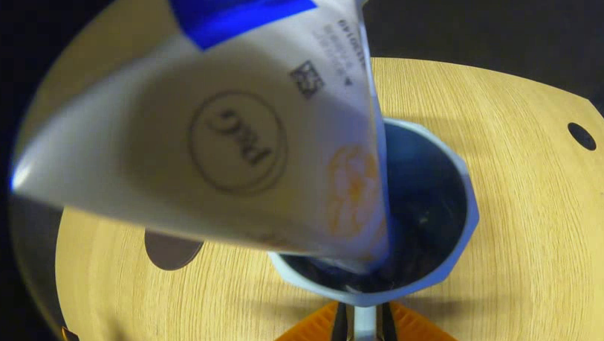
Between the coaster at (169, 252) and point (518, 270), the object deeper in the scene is the coaster at (169, 252).
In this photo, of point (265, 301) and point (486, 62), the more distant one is point (486, 62).
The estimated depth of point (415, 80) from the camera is 0.26 m.
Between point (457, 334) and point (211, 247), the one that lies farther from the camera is point (211, 247).
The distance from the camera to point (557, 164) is 0.14 m.
